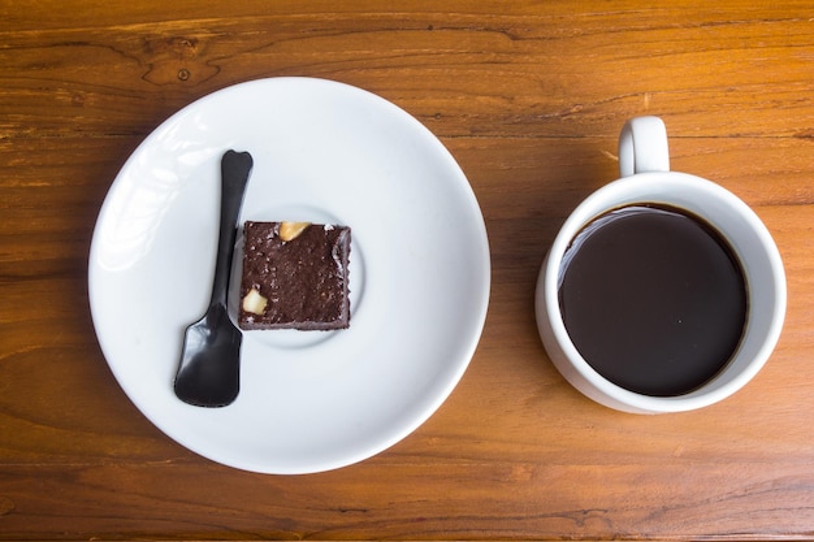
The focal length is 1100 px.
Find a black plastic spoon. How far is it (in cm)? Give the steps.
Pixel: (216, 325)
Endpoints: (206, 406), (237, 154)
Size in pixels = √((237 - 206)² + (406 - 154)²) = 254 px
Real size ≈ 9.5 cm
Distance = focal length × real size / size in pixels = 1100 × 9.5 / 254 = 41.1 cm
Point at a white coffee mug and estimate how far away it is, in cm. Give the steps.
Pixel: (702, 206)
Endpoints: (656, 117), (679, 411)
Size in pixels = √((679 - 656)² + (411 - 117)²) = 295 px
Real size ≈ 10.3 cm
Distance = focal length × real size / size in pixels = 1100 × 10.3 / 295 = 38.4 cm
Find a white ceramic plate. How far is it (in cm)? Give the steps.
Pixel: (295, 183)
Endpoints: (104, 203), (479, 335)
Size in pixels = √((479 - 104)² + (335 - 203)²) = 398 px
Real size ≈ 15.0 cm
Distance = focal length × real size / size in pixels = 1100 × 15.0 / 398 = 41.5 cm
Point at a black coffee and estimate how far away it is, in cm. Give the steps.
Pixel: (653, 299)
Endpoints: (590, 222), (714, 374)
Size in pixels = √((714 - 590)² + (374 - 222)²) = 196 px
Real size ≈ 7.1 cm
Distance = focal length × real size / size in pixels = 1100 × 7.1 / 196 = 39.8 cm
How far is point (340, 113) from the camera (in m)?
0.421
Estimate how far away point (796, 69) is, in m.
0.442
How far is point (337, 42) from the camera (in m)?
0.442
